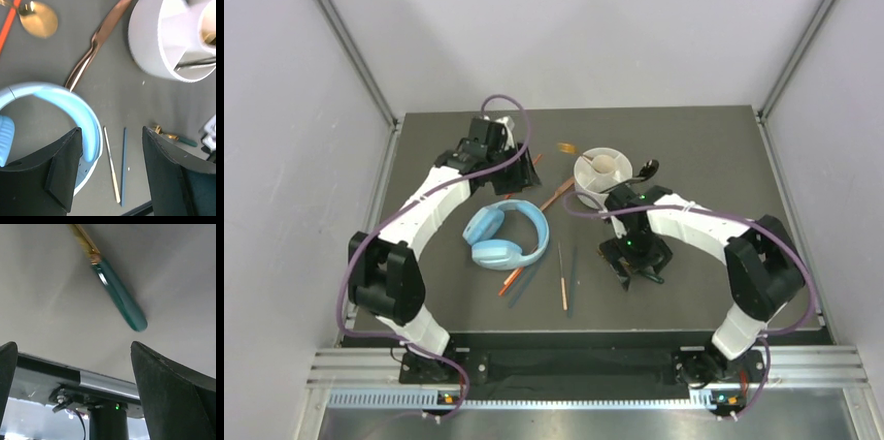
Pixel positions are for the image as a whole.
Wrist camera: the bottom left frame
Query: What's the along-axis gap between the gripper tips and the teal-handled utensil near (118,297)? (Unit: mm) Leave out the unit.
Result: 27
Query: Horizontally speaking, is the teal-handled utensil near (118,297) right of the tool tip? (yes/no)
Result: yes
